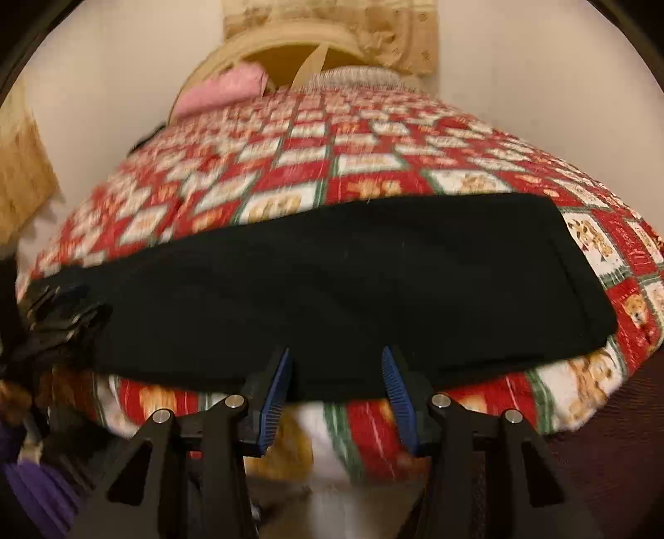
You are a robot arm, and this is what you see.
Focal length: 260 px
* **the pants @ (333, 281) depth:** 15.4 cm
* **the surface at (483, 272) camera range:** 13.6 cm
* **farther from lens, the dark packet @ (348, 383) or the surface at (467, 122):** can't see any dark packet
